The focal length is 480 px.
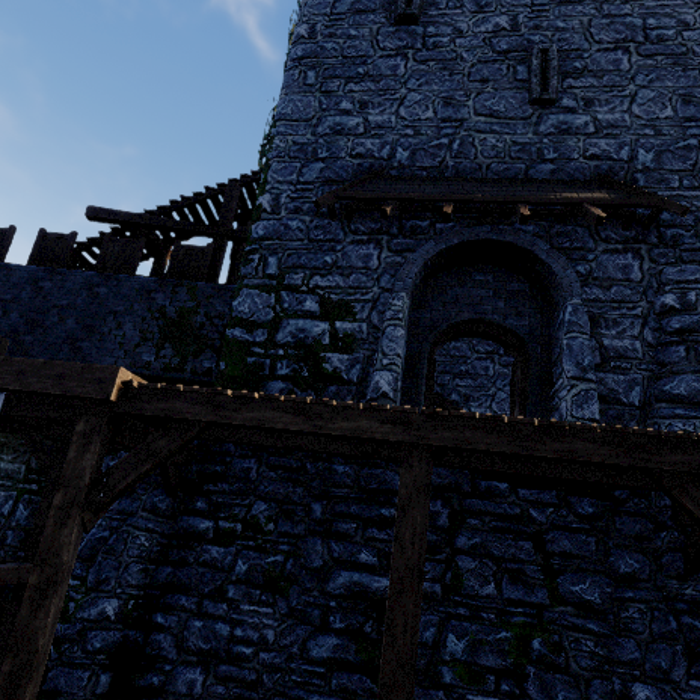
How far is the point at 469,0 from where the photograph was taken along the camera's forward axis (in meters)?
11.9

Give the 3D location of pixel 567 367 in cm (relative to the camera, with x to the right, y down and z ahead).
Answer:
(369, 32, 814)

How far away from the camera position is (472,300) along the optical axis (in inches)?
389

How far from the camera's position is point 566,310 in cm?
860

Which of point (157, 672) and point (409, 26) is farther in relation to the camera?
point (409, 26)

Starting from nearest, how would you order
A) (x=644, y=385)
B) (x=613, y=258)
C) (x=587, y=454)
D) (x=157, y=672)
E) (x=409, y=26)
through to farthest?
(x=587, y=454)
(x=157, y=672)
(x=644, y=385)
(x=613, y=258)
(x=409, y=26)

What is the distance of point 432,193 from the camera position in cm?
932

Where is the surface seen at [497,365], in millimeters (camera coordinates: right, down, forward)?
(5094, 604, 16686)

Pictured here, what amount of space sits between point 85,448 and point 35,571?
1418 mm

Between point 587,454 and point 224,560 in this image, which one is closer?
point 587,454

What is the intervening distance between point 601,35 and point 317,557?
1215cm

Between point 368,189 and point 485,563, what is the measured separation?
699 centimetres

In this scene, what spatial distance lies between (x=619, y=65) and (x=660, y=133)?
6.30ft

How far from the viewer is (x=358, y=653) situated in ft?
20.8

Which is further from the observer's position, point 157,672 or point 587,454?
point 157,672

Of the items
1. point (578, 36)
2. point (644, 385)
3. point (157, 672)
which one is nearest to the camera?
point (157, 672)

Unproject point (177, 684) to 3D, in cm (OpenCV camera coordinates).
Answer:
(-237, 460, 632)

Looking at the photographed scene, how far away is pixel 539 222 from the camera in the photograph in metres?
9.41

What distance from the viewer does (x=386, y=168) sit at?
10389 mm

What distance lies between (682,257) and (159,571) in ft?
33.6

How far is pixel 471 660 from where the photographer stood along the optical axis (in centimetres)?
621

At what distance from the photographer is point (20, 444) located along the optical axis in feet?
37.8

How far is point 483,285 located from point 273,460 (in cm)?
549
